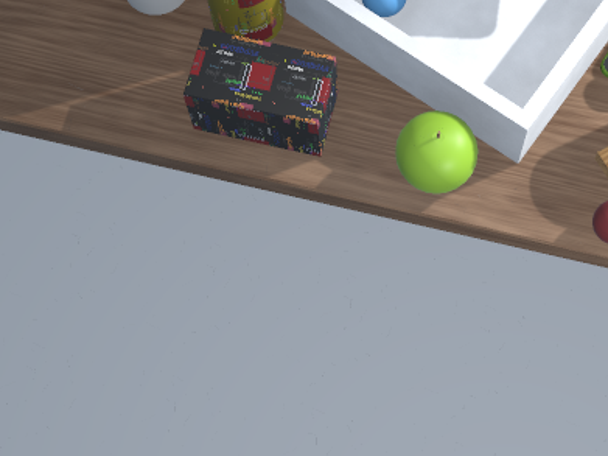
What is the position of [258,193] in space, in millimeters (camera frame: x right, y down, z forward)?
(-68, -52, 1994)

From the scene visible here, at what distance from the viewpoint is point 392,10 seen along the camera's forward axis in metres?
1.19

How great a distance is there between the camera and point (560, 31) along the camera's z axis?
1201mm

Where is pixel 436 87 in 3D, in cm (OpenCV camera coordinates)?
(11.6, -12.3, 114.3)

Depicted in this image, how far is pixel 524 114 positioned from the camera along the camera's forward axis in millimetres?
1097

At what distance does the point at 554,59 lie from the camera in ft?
3.91

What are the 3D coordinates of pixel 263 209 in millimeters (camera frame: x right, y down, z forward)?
(-61, -28, 1985)

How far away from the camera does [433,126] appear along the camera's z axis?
110.8 centimetres

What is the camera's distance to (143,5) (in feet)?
3.96

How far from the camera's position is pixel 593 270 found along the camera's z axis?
1.93m

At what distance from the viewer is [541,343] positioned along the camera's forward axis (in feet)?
6.21

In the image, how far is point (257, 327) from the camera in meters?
1.92
